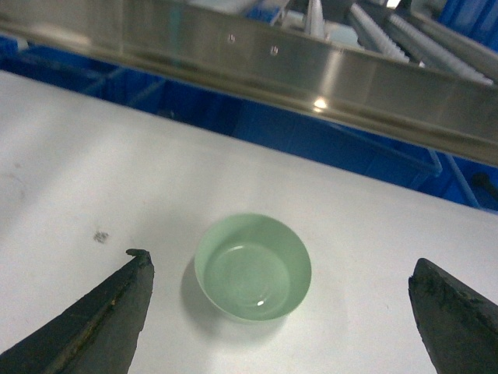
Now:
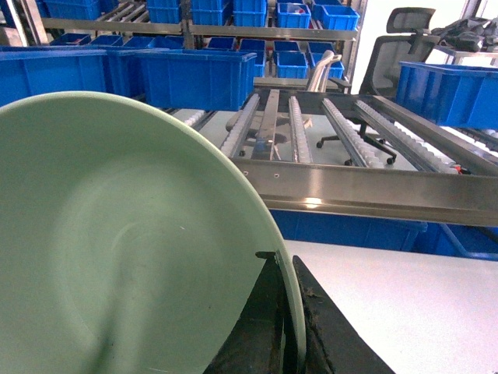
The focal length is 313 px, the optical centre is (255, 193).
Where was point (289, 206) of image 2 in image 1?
[283, 102]
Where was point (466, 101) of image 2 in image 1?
out of view
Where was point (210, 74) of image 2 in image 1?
out of view
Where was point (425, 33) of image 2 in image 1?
out of view
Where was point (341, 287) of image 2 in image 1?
[328, 216]
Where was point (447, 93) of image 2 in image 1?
out of view
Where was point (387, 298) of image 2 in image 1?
[382, 240]
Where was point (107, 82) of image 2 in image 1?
out of view
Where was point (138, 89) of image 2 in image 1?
out of view
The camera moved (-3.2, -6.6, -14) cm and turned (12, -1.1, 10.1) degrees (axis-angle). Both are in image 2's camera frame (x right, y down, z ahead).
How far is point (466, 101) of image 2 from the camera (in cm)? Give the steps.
In image 1: out of view, so can't triangulate
Depth by eye ≈ 94.2 cm
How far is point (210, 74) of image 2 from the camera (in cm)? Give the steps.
In image 1: out of view, so can't triangulate
Depth by eye ≈ 97.2 cm
